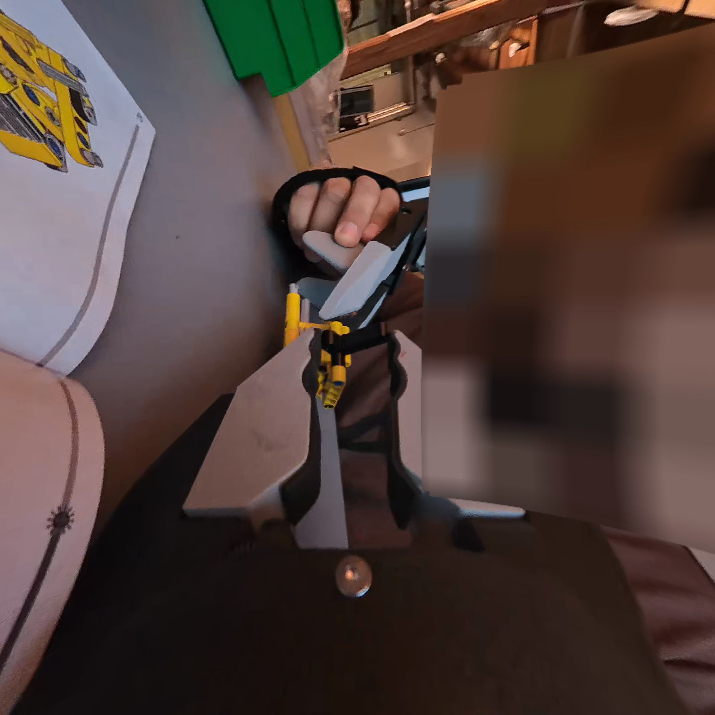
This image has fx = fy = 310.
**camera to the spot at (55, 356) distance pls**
About 0.068 m

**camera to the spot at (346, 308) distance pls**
About 0.172 m

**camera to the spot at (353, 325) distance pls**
About 0.207 m

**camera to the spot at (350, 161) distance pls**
About 5.003 m

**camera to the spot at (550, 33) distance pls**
About 3.064 m

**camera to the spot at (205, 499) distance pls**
About 0.064 m

